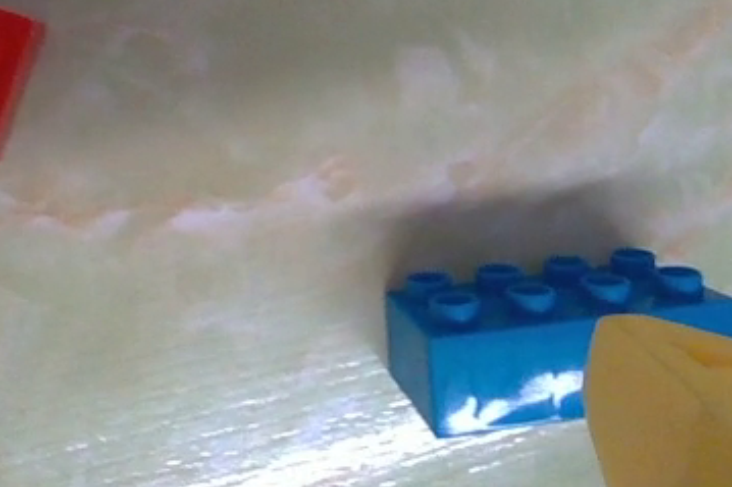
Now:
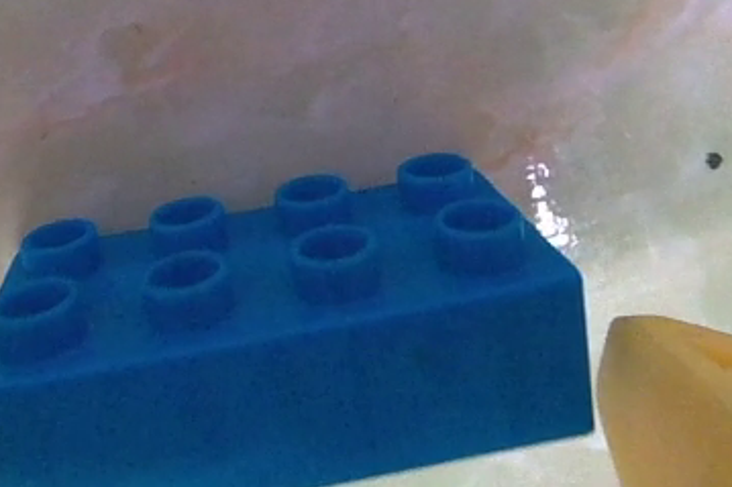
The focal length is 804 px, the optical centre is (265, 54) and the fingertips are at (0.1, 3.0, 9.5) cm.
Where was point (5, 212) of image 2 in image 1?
[382, 267]
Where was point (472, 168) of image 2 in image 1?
[653, 255]
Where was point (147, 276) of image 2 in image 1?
[509, 292]
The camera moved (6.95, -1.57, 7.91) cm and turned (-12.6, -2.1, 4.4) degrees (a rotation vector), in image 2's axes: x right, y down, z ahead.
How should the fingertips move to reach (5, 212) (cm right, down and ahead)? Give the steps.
Match in image 1: (382, 267)
Lens distortion: small
Without the rotation = (382, 267) rotated by (12.6, 2.1, -4.4) degrees = (417, 76)
Disparity in x = 417 - 5 = 412 px
Pixels from centre = 417 - 265 = 152 px
Depth = (focal length * move right - pixels from centre * move ahead) / disparity = (804 * 6.95 - 152 * 7.91) / 412 = (5587.8 - 1202.32) / 412 = 4385.48 / 412 = 10.6 cm
Right of the camera = (x - centre x) * depth / focal length = (5 - 265) * 10.6 / 804 = -3.4 cm
Down from the camera = (y - centre y) * depth / focal length = (212 - 54) * 10.6 / 804 = 2.1 cm
Offset = (right, down, depth) - fingertips = (-3.4, 2.1, 10.6) - (0.1, 3.0, 9.5) = (-3.5, -0.9, 1.1) cm
Would the fingertips close on that exact spot? maybe
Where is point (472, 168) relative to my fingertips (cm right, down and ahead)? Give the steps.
Match in image 1: (653, 255)
Lens distortion: small
Without the rotation = (653, 255) rotated by (12.6, 2.1, -4.4) degrees = (687, 45)
Disparity in x = 687 - 472 = 215 px
Pixels from centre = 687 - 265 = 422 px
Depth = (focal length * move right - pixels from centre * move ahead) / disparity = (804 * 6.95 - 422 * 7.91) / 215 = (5587.8 - 3338.02) / 215 = 2249.78 / 215 = 10.5 cm
Right of the camera = (x - centre x) * depth / focal length = (472 - 265) * 10.5 / 804 = 2.7 cm
Down from the camera = (y - centre y) * depth / focal length = (168 - 54) * 10.5 / 804 = 1.5 cm
Offset = (right, down, depth) - fingertips = (2.7, 1.5, 10.5) - (0.1, 3.0, 9.5) = (2.6, -1.5, 1.0) cm
Would the fingertips close on that exact spot? no
